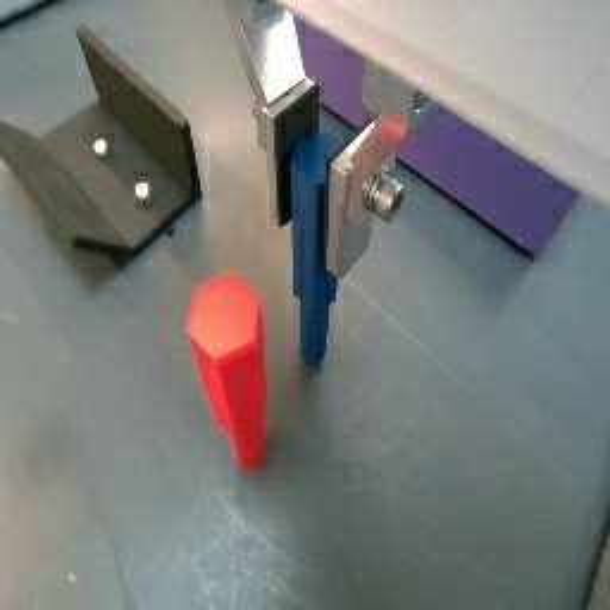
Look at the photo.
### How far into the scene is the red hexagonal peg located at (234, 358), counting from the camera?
4.2in.

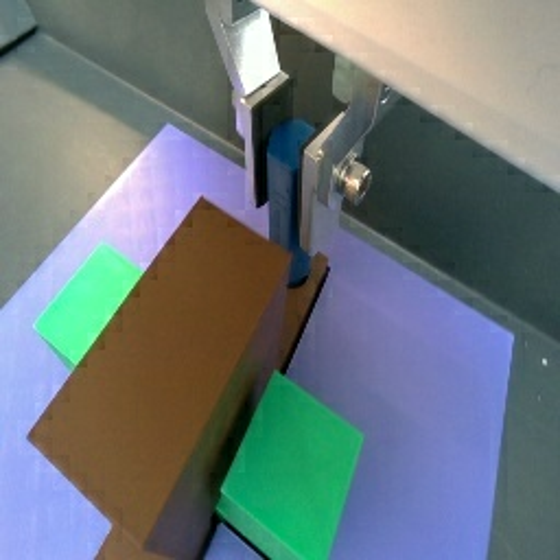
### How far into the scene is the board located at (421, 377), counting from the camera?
6.5in.

